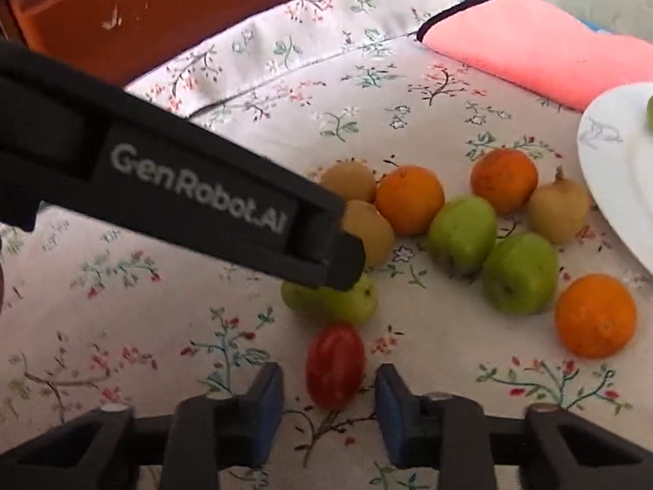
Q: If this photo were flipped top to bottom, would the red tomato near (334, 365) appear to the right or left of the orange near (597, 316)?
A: left
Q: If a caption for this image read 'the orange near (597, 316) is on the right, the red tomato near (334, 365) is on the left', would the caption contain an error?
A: no
